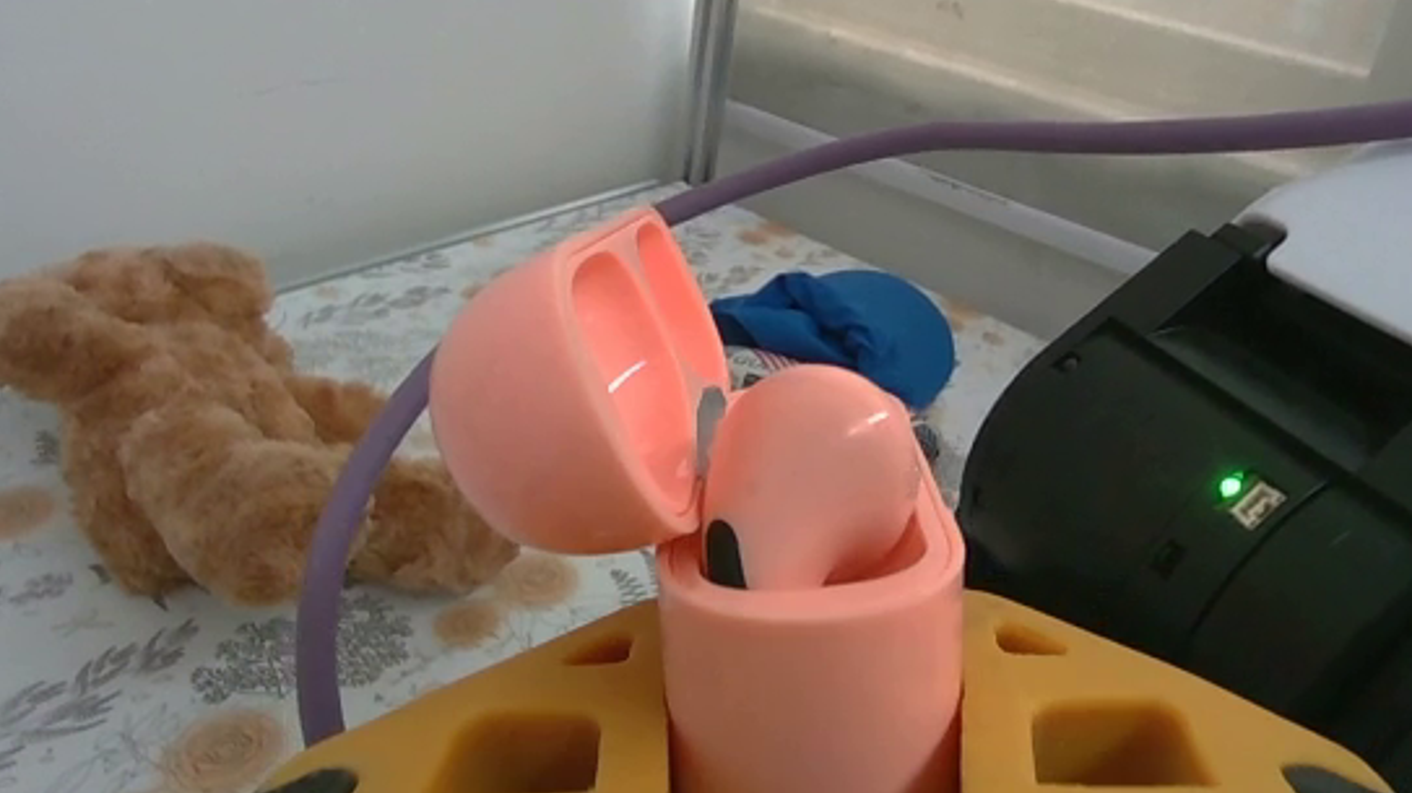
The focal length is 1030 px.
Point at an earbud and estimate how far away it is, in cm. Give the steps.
Position in the image: (815, 461)
Edges: (706, 478), (921, 478)
Span in the image = 921 - 706 = 215 px
True span ~ 1.5 cm
Distance from the camera = focal length * true span / span in the image = 1030 * 1.5 / 215 = 7.2 cm
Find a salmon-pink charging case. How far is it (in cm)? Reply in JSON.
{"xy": [815, 700], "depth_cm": 6.2}
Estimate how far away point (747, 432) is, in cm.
7.0
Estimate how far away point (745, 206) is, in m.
1.05
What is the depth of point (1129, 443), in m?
0.16
